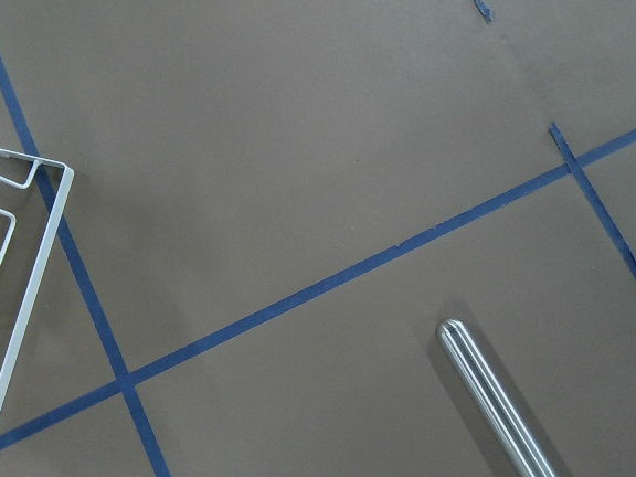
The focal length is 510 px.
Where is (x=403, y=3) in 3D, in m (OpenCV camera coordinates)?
(0.076, -0.210, 0.459)

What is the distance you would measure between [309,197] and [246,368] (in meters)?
0.144

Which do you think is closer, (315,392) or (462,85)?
(315,392)

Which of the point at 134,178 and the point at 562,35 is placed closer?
the point at 134,178

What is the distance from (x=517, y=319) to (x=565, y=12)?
28.2 cm

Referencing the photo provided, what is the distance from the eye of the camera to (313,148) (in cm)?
43.0

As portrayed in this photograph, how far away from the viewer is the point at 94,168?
0.422 m

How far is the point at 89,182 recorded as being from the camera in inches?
16.53

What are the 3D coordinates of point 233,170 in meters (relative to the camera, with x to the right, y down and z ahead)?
(-0.069, -0.056, 0.424)

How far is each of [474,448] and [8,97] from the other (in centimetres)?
46.9

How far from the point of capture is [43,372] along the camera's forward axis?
1.279 feet

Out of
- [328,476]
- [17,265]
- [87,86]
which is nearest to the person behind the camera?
[328,476]

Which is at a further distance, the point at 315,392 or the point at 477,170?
the point at 477,170

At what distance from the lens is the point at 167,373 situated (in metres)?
0.391

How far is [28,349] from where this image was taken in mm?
393

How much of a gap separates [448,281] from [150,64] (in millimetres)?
309

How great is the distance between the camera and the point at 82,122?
0.430 m

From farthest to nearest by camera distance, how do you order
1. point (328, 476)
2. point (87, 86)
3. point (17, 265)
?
1. point (87, 86)
2. point (17, 265)
3. point (328, 476)

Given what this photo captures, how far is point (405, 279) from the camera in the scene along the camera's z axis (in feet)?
1.343

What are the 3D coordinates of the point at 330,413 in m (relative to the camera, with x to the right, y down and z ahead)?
(0.010, 0.133, 0.388)

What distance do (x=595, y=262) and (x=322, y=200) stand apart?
229 mm

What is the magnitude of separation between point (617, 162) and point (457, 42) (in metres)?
0.172

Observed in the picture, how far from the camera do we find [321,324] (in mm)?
401
